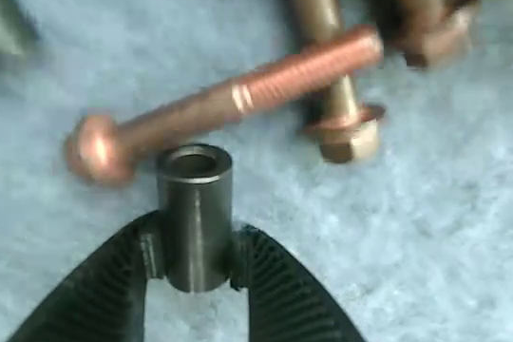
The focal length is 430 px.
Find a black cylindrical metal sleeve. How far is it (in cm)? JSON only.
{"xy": [199, 202], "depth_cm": 10.2}
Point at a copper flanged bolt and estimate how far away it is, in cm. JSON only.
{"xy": [433, 38], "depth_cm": 9.4}
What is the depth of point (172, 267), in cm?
11.3
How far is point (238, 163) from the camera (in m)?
0.120
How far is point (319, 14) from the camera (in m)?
0.097
